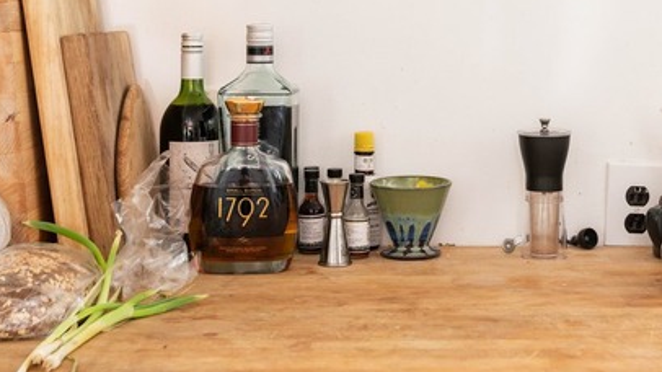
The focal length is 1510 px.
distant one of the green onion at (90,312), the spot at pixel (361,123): the spot at pixel (361,123)
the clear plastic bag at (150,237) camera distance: 187 centimeters
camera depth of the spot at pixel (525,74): 213 centimeters
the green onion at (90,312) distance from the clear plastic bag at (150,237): 20 centimeters
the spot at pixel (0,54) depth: 181 centimeters
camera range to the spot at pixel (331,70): 213 centimeters
